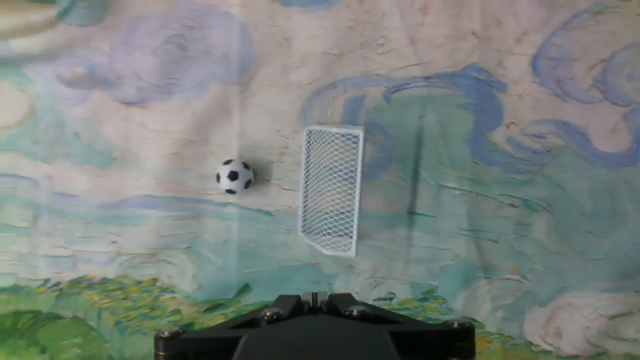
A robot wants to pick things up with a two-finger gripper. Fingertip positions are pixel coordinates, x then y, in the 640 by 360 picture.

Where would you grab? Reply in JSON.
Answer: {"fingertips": [[338, 210], [374, 232]]}

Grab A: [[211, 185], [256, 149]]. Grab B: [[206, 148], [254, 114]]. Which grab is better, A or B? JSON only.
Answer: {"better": "A", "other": "misses"}

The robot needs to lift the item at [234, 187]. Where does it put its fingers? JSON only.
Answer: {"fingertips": [[229, 148], [248, 200]]}

